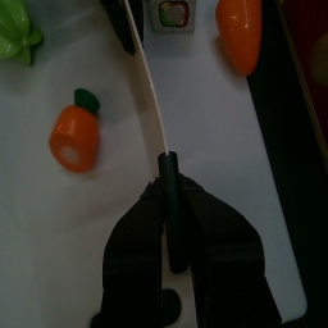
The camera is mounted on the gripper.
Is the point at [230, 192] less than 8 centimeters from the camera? no
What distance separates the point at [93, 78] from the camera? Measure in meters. about 0.198 meters
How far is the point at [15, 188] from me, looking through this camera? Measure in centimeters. about 19.5 centimeters
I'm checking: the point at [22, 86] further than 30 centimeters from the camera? no
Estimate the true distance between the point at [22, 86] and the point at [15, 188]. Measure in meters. about 0.079 meters
